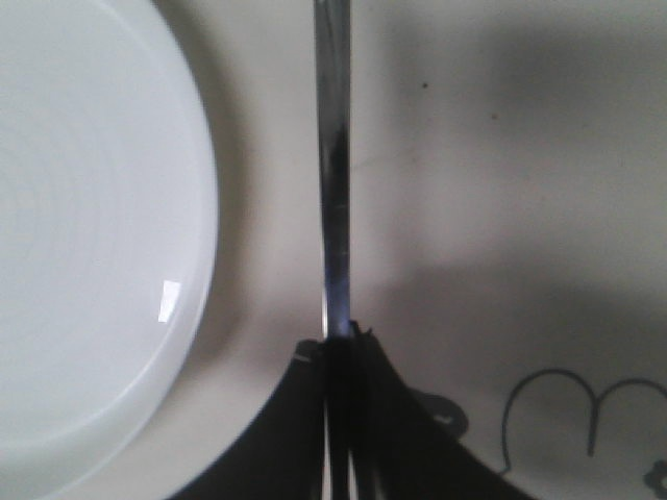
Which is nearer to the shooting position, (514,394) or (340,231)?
(340,231)

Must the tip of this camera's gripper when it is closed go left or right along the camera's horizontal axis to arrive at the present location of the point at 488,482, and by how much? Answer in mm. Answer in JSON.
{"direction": "right", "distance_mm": 16}

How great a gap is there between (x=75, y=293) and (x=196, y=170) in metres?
0.06

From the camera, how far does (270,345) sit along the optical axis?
161 mm

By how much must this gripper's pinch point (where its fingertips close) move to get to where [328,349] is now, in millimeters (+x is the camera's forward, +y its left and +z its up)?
(-10, 3, 9)

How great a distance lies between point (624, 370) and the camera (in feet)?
0.48

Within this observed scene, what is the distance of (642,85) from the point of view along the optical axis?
0.14 meters

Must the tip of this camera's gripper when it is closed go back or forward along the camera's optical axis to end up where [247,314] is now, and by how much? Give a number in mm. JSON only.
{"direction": "forward", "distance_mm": 45}

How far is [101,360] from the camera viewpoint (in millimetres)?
166

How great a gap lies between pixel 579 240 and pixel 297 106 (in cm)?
9.1

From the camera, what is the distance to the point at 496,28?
149 mm

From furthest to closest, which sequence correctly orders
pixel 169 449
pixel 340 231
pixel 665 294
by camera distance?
1. pixel 169 449
2. pixel 665 294
3. pixel 340 231

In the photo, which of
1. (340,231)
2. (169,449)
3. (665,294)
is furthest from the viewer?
(169,449)

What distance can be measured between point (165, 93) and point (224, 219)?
0.04 meters

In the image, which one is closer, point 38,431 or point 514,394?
point 514,394

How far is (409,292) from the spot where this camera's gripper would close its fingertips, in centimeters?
4.6

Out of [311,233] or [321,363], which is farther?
[311,233]

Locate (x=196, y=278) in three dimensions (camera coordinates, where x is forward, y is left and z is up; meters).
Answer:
(0.157, 0.041, -0.012)

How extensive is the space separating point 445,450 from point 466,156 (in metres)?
0.10

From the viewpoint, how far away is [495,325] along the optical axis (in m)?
0.15

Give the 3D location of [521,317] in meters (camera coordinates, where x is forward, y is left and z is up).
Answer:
(0.149, -0.055, -0.023)

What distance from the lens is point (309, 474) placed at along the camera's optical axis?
67 millimetres

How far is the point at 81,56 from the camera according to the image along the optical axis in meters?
0.17

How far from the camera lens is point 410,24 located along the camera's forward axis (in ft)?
0.50

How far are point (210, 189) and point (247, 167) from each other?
15 millimetres

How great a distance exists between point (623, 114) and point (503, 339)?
2.81 inches

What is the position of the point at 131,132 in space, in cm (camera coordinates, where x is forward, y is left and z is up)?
(16.3, 6.3, 3.3)
